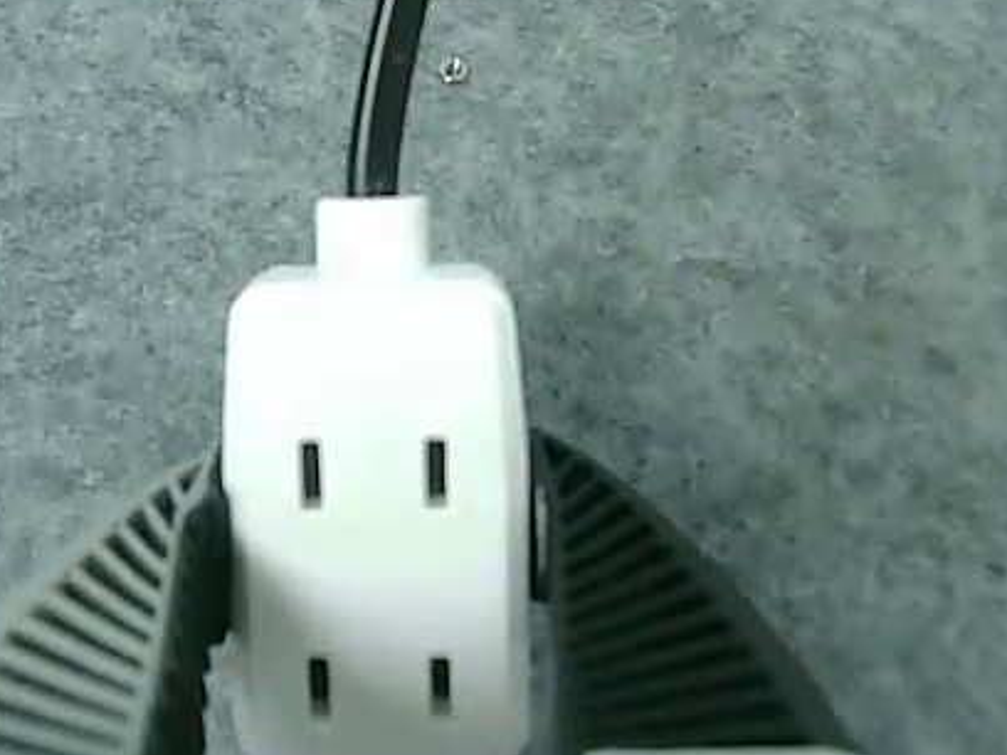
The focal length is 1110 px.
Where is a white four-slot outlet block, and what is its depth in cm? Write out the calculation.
Location: (371, 383)
Opposite edges: (223, 482), (526, 482)
Size in pixels = 526 - 223 = 303 px
Physical size ~ 3.0 cm
Distance = focal length * physical size / size in pixels = 1110 * 3.0 / 303 = 11.0 cm
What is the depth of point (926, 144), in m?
0.21
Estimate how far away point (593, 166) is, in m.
0.21
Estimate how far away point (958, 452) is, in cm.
19.2
